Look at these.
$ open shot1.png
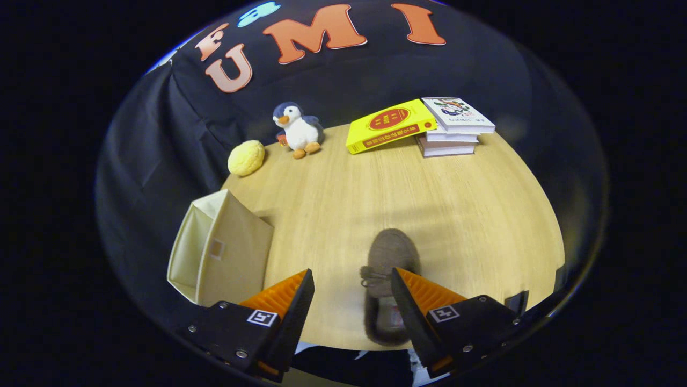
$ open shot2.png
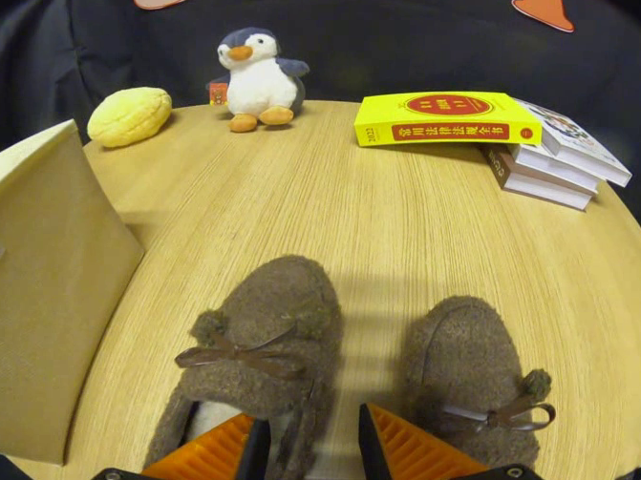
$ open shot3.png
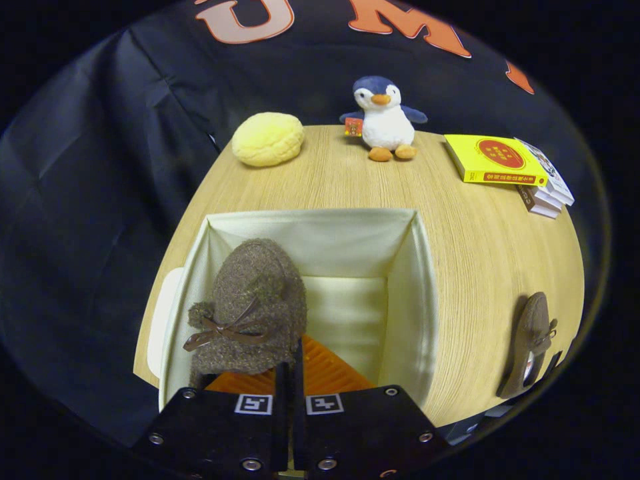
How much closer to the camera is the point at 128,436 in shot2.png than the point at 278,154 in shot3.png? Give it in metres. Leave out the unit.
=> 0.27
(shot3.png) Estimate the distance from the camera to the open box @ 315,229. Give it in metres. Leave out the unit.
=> 0.20
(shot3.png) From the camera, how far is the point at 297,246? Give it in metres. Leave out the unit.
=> 0.23
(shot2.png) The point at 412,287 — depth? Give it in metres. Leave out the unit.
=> 0.26
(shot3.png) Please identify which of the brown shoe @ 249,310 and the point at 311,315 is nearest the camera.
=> brown shoe @ 249,310
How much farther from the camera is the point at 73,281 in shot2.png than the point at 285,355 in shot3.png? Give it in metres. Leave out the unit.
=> 0.09
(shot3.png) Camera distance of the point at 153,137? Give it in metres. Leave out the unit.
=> 0.57
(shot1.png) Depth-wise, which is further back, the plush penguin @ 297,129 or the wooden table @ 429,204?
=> plush penguin
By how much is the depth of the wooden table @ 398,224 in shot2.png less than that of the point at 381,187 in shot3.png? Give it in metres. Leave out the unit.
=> 0.10
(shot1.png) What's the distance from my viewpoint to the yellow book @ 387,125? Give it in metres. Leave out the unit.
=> 0.44
